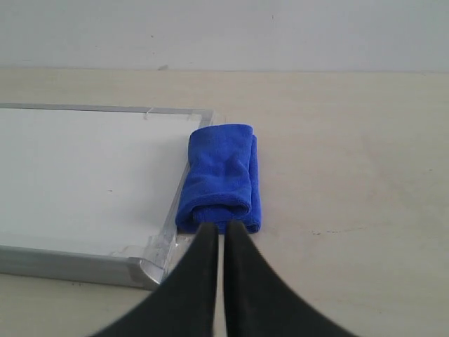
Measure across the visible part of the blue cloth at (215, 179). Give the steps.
Physical size ~ 8.1 cm
Endpoints: (186, 179), (257, 179)
Size in the image = 257 - 186 = 71 px
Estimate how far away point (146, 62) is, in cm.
69.9
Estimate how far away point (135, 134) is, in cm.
50.4
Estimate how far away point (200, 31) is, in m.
0.640
